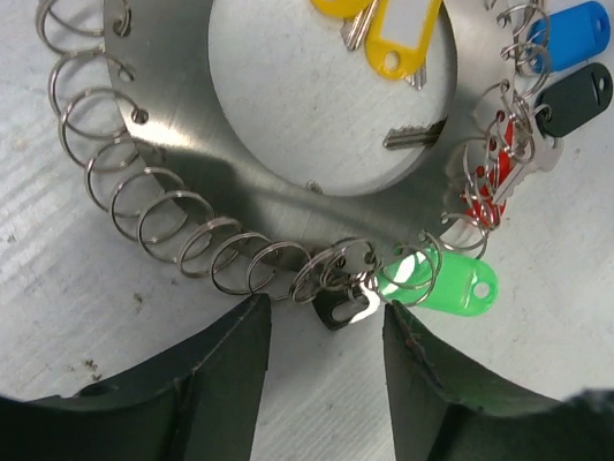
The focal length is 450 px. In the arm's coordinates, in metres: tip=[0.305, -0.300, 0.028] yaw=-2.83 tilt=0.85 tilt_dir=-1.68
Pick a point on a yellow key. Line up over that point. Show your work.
Yellow key: at (404, 22)
Going straight down, the gripper lands at: (313, 300)
Error right in the image ~ 0.031 m
Error up in the image ~ 0.095 m
Image right, in the arm's axes = (cos(yaw), sin(yaw)) = (cos(-2.83), sin(-2.83)) = (-0.952, -0.307)
Image up, in the arm's axes = (-sin(yaw), cos(yaw)) = (0.307, -0.952)
Move = error right * image right + error up * image up = 0.031 * (-0.952, -0.307) + 0.095 * (0.307, -0.952) = (0.000, -0.100) m
Goal = tip + move = (0.305, -0.300) + (0.000, -0.100) = (0.305, -0.400) m
Length of the move = sqrt(0.000**2 + (-0.100)**2) = 0.100 m
Lined up before the move (within 0.02 m)? 0.100 >= 0.02, so no
